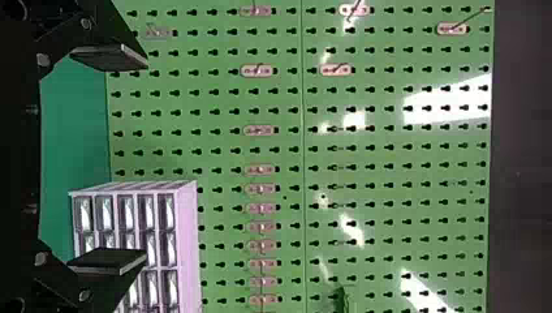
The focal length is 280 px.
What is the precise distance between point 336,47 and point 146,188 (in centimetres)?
56.4

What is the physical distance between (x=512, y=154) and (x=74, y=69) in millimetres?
1155

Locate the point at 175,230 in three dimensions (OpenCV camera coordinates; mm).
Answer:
(-206, 147, 576)

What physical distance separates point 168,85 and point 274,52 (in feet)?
0.931

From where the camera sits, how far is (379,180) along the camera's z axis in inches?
28.98

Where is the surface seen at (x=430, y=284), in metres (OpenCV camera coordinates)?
(0.422, 0.344, 0.758)

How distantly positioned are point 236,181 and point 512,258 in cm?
85.2

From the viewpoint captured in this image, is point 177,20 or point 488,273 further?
point 488,273

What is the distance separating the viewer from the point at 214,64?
27.92 inches

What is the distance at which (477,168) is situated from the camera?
0.739 metres

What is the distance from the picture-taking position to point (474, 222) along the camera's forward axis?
0.749 m

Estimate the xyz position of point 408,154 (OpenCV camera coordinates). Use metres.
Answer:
(0.348, -0.011, 0.733)

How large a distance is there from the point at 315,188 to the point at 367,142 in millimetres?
182

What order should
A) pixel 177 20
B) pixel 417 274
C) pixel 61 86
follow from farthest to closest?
pixel 417 274 > pixel 177 20 > pixel 61 86

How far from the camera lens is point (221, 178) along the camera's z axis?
0.728 meters

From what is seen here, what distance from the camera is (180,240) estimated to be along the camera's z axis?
0.593 metres

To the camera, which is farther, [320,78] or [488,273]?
[488,273]

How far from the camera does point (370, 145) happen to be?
2.393ft

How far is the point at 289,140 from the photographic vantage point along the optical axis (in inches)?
28.54

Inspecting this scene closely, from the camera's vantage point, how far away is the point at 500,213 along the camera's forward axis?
2.700 ft

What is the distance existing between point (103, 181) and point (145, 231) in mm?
210

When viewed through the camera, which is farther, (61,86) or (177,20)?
(177,20)

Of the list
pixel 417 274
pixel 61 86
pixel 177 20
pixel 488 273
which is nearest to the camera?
pixel 61 86
